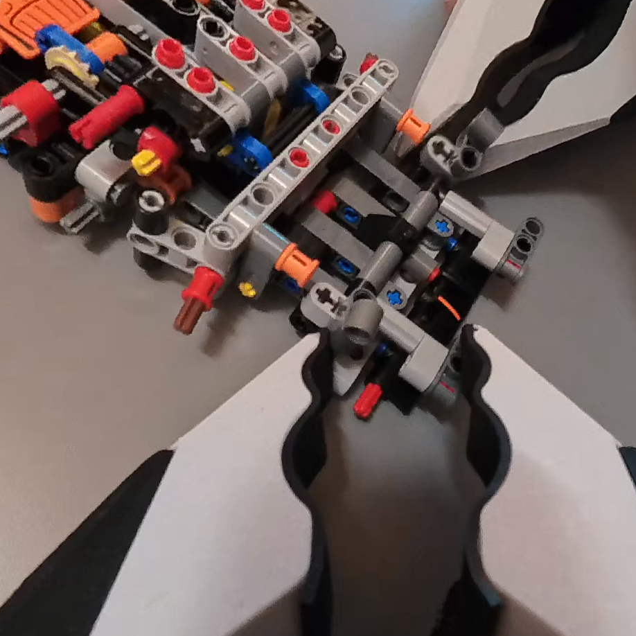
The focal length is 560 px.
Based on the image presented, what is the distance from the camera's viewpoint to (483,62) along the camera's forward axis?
0.564ft

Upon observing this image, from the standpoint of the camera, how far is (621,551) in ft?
0.22

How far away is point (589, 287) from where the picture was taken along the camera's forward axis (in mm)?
202

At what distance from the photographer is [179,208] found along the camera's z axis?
0.16 meters

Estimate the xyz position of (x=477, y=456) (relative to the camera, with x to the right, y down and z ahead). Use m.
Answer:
(0.031, 0.027, 0.101)

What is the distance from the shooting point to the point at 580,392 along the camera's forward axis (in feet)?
0.59

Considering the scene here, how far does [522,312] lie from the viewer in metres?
0.19

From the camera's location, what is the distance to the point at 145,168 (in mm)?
137

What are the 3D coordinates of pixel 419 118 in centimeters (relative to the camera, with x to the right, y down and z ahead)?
(3.3, -6.0, 17.9)

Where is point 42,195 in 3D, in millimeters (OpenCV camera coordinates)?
(-60, -26, 142)

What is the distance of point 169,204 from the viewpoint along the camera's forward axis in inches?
5.77

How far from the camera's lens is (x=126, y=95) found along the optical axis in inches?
5.44
